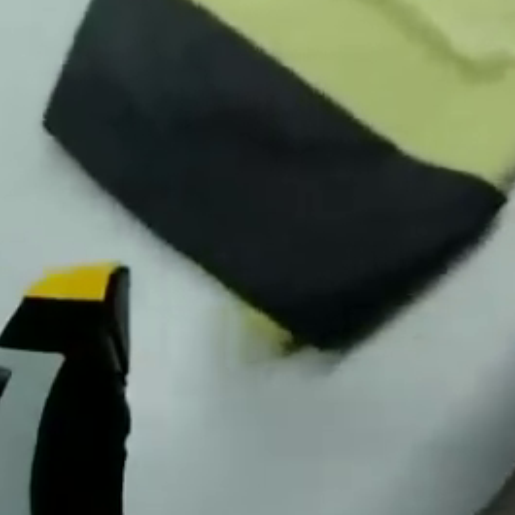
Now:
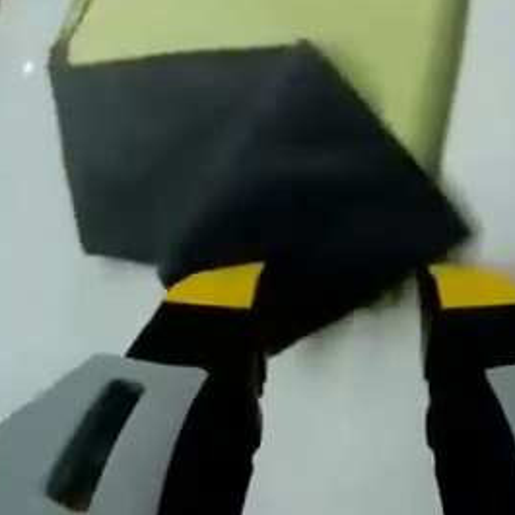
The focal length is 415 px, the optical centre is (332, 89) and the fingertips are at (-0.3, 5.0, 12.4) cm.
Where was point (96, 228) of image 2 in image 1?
[67, 116]
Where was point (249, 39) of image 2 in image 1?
[326, 90]
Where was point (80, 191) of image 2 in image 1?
[74, 74]
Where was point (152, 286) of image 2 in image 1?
[80, 217]
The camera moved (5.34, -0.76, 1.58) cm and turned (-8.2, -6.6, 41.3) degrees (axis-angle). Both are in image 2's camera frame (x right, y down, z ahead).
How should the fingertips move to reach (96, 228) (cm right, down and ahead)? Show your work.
In image 1: (67, 116)
Lens distortion: too large to triangulate
Depth by eye ≈ 22.3 cm
Right of the camera ≈ -15.1 cm
Down from the camera ≈ 8.9 cm
Offset = (right, down, depth) - fingertips = (-15.1, 8.9, 22.3) - (-0.3, 5.0, 12.4) = (-14.8, 3.9, 9.9) cm
Is that point where the fingertips would close? no
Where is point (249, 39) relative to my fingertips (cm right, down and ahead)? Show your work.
In image 1: (326, 90)
Lens distortion: small
Corrected for the turn = (326, 90) rotated by (8.2, 6.6, -41.3) degrees = (352, 22)
Disparity in x = 352 - 249 = 103 px
Pixels from centre = 352 - 332 = 20 px
Depth = (focal length * move right - pixels from centre * move ahead) / disparity = (415 * 5.34 - 20 * 1.58) / 103 = (2216.1 - 31.6) / 103 = 2184.5 / 103 = 21.2 cm
Right of the camera = (x - centre x) * depth / focal length = (249 - 332) * 21.2 / 415 = -4.2 cm
Down from the camera = (y - centre y) * depth / focal length = (39 - 89) * 21.2 / 415 = -2.6 cm
Offset = (right, down, depth) - fingertips = (-4.2, -2.6, 21.2) - (-0.3, 5.0, 12.4) = (-3.9, -7.6, 8.8) cm
Is that point where the fingertips would close? no
